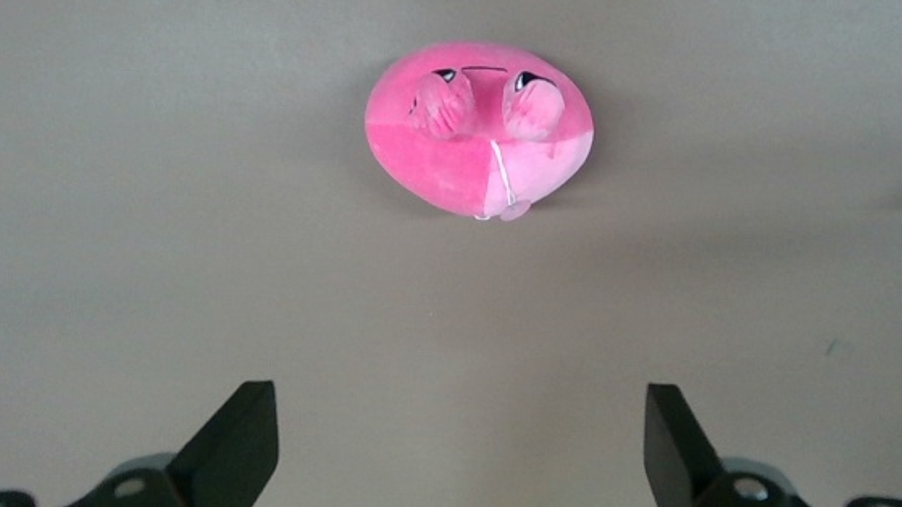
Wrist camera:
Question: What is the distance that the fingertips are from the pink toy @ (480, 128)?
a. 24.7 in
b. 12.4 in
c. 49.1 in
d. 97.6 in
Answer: b. 12.4 in

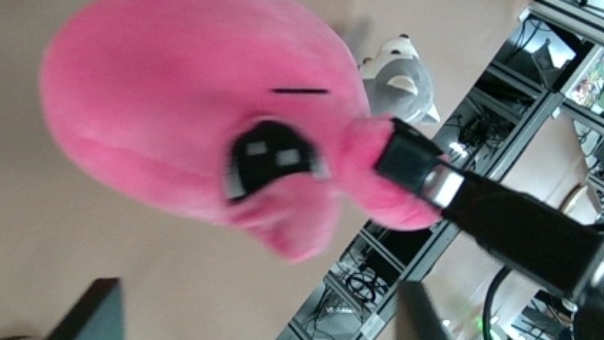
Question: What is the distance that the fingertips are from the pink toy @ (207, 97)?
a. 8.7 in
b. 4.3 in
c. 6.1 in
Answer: c. 6.1 in

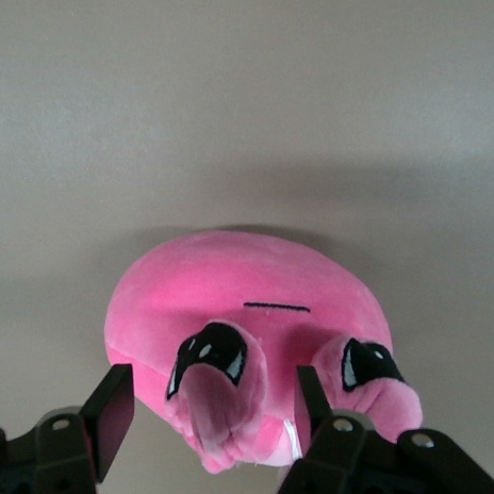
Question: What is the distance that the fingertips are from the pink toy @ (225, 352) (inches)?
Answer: 0.7 in

